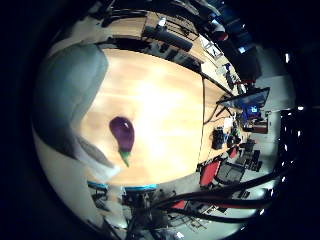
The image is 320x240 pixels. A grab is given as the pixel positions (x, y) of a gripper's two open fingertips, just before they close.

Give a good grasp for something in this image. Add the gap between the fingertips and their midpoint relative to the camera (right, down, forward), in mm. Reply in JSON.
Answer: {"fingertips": [[115, 142], [136, 135]], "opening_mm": 88, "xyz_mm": [-160, 118, 260]}

